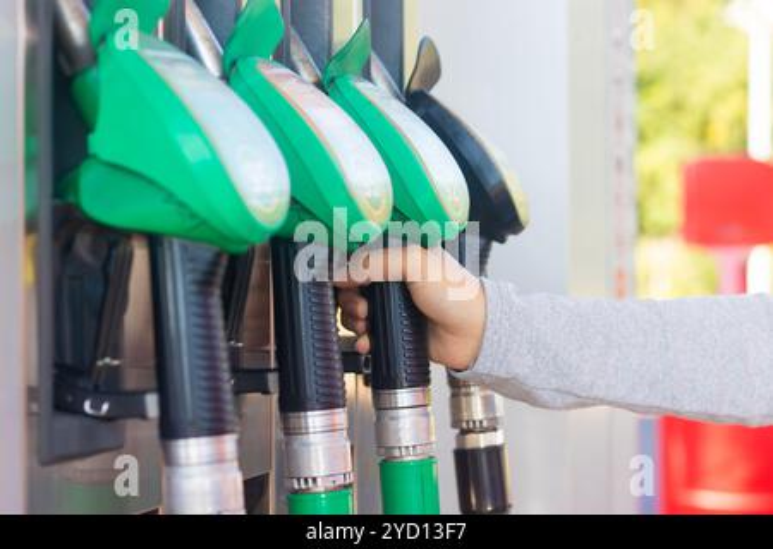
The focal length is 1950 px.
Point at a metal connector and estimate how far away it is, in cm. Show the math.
Position in the image: (316, 450)
Endpoints: (315, 412), (320, 491)
Size in the image = √((320 - 315)² + (491 - 412)²) = 79 px
Physical size ≈ 5.2 cm
Distance = focal length × physical size / size in the image = 1950 × 5.2 / 79 = 128.4 cm
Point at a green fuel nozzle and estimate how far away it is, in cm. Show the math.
Position in the image: (392, 302)
Endpoints: (365, 21), (416, 512)
Size in the image = √((416 - 365)² + (512 - 21)²) = 494 px
Physical size ≈ 35.1 cm
Distance = focal length × physical size / size in the image = 1950 × 35.1 / 494 = 138.6 cm
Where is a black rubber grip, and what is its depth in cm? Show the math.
Position in the image: (191, 340)
Endpoints: (181, 241), (200, 436)
Size in the image = √((200 - 181)² + (436 - 241)²) = 196 px
Physical size ≈ 11.7 cm
Distance = focal length × physical size / size in the image = 1950 × 11.7 / 196 = 116.4 cm
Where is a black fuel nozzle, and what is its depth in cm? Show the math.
Position in the image: (492, 227)
Endpoints: (426, 38), (492, 512)
Size in the image = √((492 - 426)² + (512 - 38)²) = 479 px
Physical size ≈ 37.7 cm
Distance = focal length × physical size / size in the image = 1950 × 37.7 / 479 = 153.5 cm
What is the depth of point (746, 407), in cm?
168.6
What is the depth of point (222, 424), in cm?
116.5
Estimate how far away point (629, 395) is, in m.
1.63
